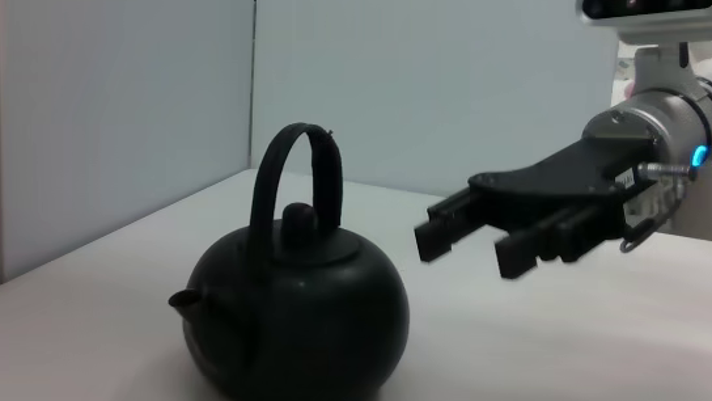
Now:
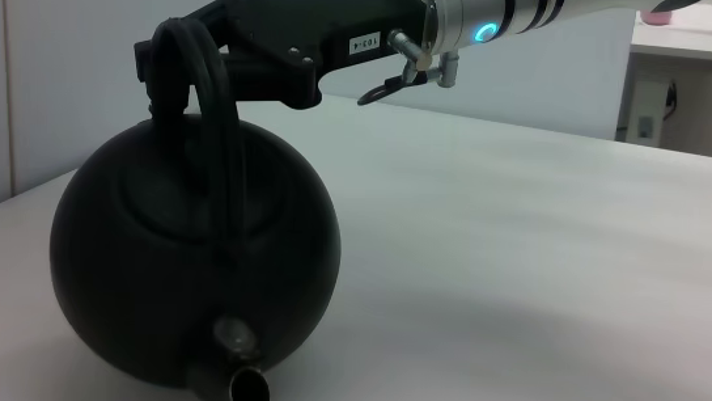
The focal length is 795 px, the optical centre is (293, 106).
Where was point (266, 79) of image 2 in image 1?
moved
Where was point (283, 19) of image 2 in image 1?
moved
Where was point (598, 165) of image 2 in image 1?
hidden
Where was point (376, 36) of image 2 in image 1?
moved
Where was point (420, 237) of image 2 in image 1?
hidden
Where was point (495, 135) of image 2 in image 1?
hidden
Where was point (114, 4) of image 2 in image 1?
[104, 92]
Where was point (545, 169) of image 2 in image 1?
hidden
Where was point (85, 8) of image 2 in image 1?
[76, 97]
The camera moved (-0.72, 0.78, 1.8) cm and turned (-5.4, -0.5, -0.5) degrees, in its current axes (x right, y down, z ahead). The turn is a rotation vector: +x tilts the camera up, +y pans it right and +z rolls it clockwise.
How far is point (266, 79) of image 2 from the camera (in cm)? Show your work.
Match in image 1: it moved, so can't triangulate
Estimated depth ~ 36.2 cm
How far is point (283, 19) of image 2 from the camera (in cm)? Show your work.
Match in image 1: it moved, so can't triangulate
Estimated depth ~ 37.3 cm
